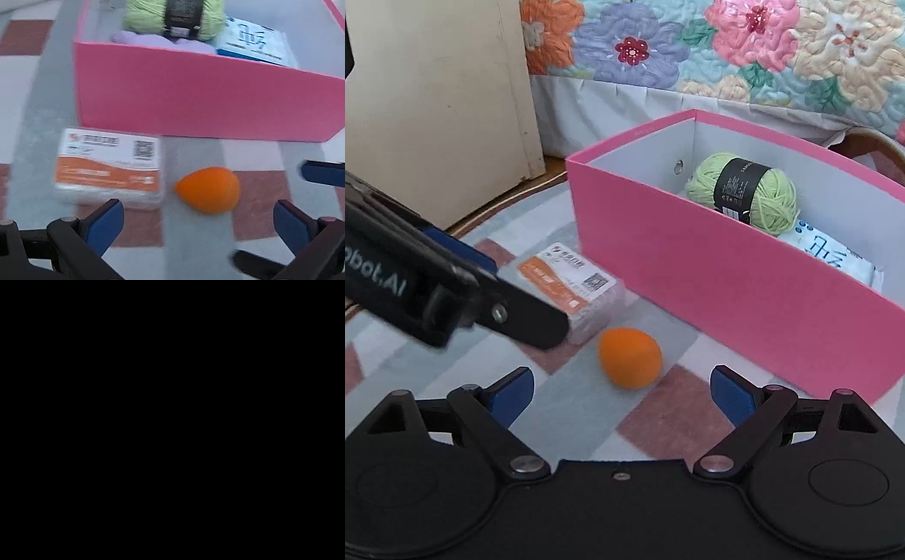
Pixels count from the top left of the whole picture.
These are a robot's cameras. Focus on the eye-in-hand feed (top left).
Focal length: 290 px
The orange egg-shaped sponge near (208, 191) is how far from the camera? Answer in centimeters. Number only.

23.3

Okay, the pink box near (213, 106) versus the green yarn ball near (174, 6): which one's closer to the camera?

pink box

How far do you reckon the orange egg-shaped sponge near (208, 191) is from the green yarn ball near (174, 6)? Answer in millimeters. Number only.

198

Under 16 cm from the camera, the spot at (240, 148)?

no

